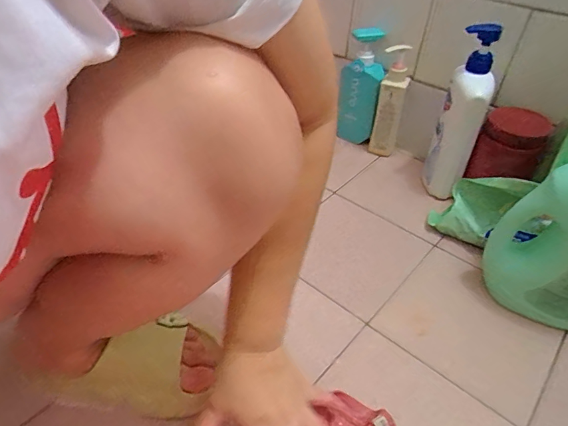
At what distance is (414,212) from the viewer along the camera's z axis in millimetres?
682

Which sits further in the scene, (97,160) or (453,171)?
(453,171)

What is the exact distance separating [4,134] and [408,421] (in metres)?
0.447

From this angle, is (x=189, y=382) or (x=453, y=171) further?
(x=453, y=171)

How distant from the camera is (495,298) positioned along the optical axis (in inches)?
21.66

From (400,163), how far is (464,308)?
12.91 inches

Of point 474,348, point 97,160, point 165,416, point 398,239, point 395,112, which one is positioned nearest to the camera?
point 97,160

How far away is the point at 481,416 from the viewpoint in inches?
17.21

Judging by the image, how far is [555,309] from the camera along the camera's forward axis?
0.499 meters

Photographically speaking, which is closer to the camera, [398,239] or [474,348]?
[474,348]

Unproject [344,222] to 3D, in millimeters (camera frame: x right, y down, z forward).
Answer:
(99, 17, 663)

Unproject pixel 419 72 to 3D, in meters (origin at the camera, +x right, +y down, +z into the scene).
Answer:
(0.237, -0.245, 0.710)

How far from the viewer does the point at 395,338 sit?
50.4 centimetres

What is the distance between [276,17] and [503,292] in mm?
499

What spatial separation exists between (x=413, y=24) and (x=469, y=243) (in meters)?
0.384

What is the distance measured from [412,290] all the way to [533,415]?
7.64 inches

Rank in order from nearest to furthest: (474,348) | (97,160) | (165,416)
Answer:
1. (97,160)
2. (165,416)
3. (474,348)

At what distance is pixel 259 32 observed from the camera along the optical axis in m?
0.206

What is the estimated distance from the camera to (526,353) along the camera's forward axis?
486 mm

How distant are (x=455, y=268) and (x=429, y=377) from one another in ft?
0.611

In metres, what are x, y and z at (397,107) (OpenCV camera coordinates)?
(0.200, -0.186, 0.714)

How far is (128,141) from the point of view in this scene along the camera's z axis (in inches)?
7.32

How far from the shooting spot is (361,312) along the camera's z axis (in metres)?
0.533
